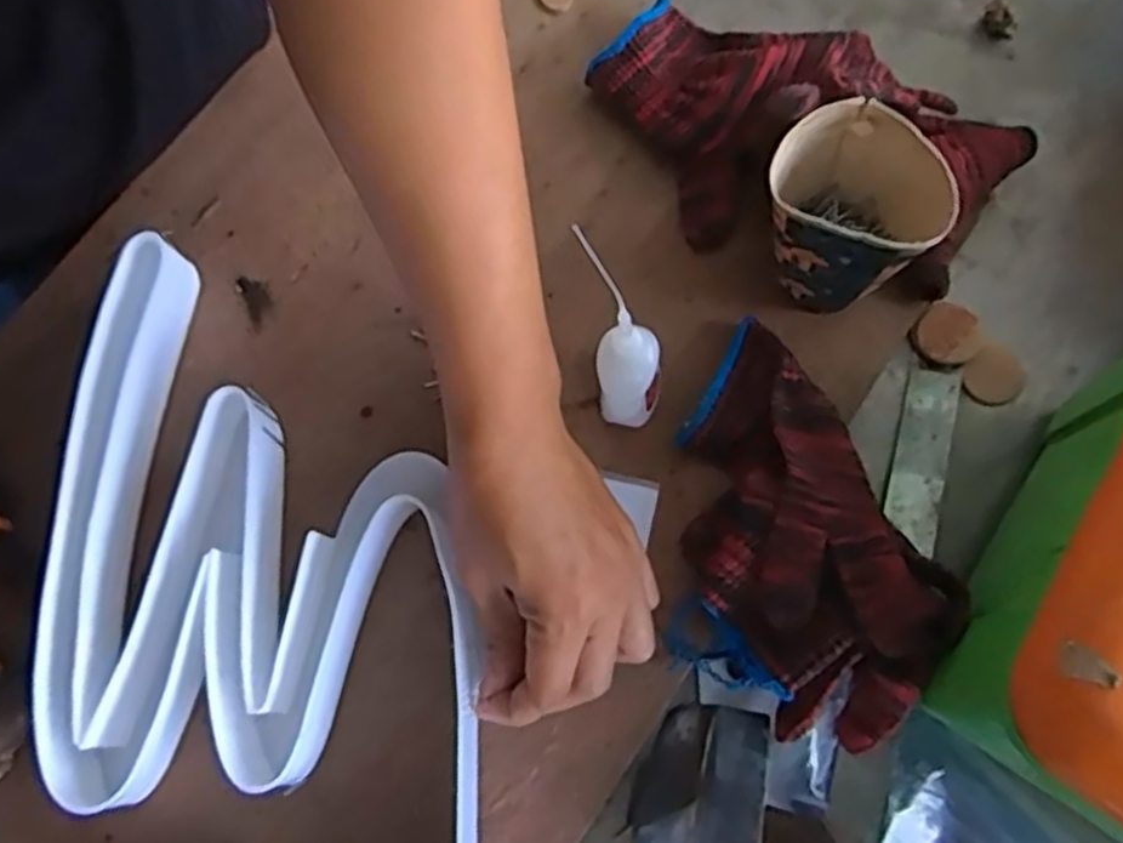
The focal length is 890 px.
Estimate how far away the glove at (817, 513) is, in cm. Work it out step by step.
Edges: (676, 433), (904, 716)
Physical size: about 17.4 cm
Size in pixels = sqrt((904 - 676)^2 + (716 - 433)^2) = 363 px
Depth = focal length * physical size / size in pixels = 890 * 17.4 / 363 = 42.7 cm
